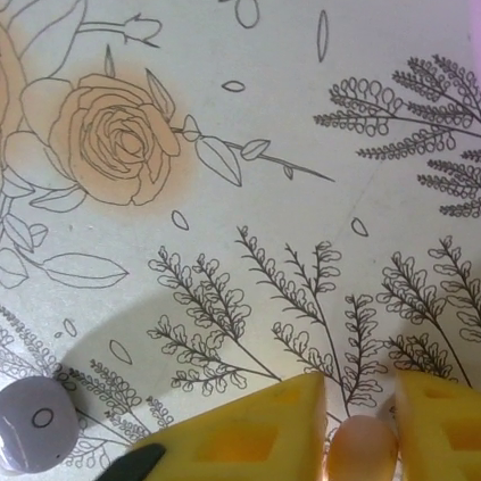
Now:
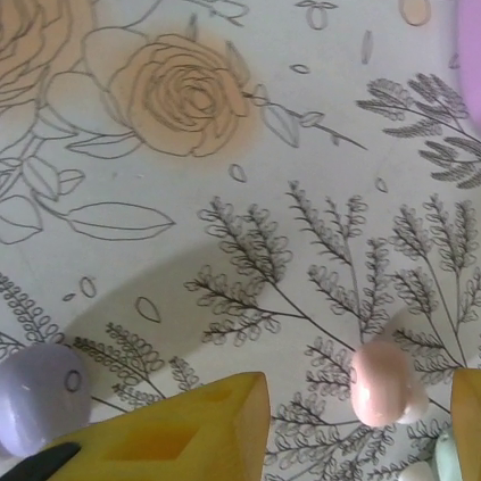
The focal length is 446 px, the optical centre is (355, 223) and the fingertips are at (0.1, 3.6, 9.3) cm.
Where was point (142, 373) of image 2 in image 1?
[125, 406]
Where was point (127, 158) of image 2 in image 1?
[77, 211]
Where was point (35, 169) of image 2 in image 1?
[12, 225]
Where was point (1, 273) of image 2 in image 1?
[10, 311]
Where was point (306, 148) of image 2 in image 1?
[253, 186]
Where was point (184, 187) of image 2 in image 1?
[131, 237]
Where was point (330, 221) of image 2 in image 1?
[292, 272]
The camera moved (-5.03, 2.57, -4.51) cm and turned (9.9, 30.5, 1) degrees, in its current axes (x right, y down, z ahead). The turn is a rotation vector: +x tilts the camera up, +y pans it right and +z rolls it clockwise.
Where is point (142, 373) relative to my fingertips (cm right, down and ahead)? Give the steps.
Match in image 1: (125, 406)
Lens distortion: small
Without the rotation = (125, 406) rotated by (-9.9, -30.5, -1) degrees = (-435, 701)
Shift in x = -435 - 142 = -577 px
Pixels from centre = -435 - 355 = -790 px
Depth = (focal length * move right - pixels from centre * move ahead) / shift = (446 * (-5.03) - (-790) * (-4.51)) / (-577) = (-2243.38 - 3562.9) / (-577) = -5806.28 / (-577) = 10.1 cm
Right of the camera = (x - centre x) * depth / focal length = (142 - 355) * 10.1 / 446 = -4.8 cm
Down from the camera = (y - centre y) * depth / focal length = (373 - 223) * 10.1 / 446 = 3.4 cm
From the fingertips = (right, down, depth) - fingertips = (-4.8, 3.4, 10.1) - (0.1, 3.6, 9.3) = (-4.9, -0.2, 0.8) cm
Would closing now pinch that exact spot? no
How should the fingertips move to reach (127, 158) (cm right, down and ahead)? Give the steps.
Match in image 1: (77, 211)
Lens distortion: small
Without the rotation = (77, 211) rotated by (-9.9, -30.5, -1) degrees = (-512, 326)
Shift in x = -512 - 127 = -639 px
Pixels from centre = -512 - 355 = -867 px
Depth = (focal length * move right - pixels from centre * move ahead) / shift = (446 * (-5.03) - (-867) * (-4.51)) / (-639) = (-2243.38 - 3910.17) / (-639) = -6153.55 / (-639) = 9.6 cm
Right of the camera = (x - centre x) * depth / focal length = (127 - 355) * 9.6 / 446 = -4.9 cm
Down from the camera = (y - centre y) * depth / focal length = (158 - 223) * 9.6 / 446 = -1.4 cm
From the fingertips = (right, down, depth) - fingertips = (-4.9, -1.4, 9.6) - (0.1, 3.6, 9.3) = (-5.0, -5.0, 0.3) cm
Would closing now pinch that exact spot? no
